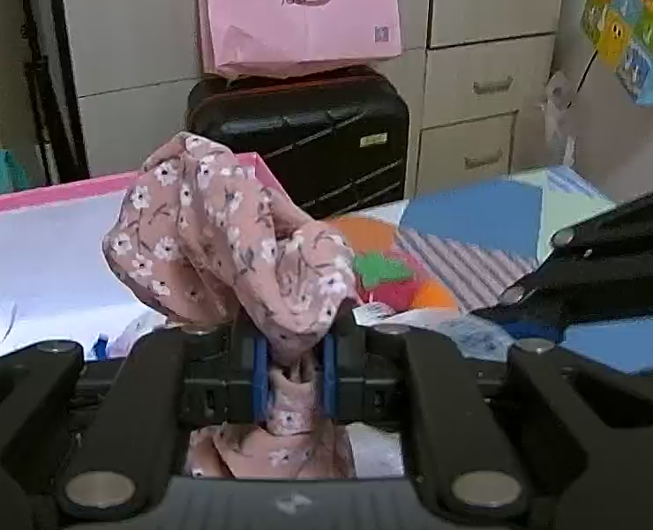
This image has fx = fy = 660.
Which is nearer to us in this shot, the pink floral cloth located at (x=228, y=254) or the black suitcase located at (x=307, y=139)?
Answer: pink floral cloth
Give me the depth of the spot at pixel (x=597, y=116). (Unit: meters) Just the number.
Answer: 1.325
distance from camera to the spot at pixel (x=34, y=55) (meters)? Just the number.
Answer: 1.218
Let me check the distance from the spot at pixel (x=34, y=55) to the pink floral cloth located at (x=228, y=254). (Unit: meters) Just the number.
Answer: 1.311
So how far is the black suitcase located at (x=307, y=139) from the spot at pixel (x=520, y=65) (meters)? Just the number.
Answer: 0.643
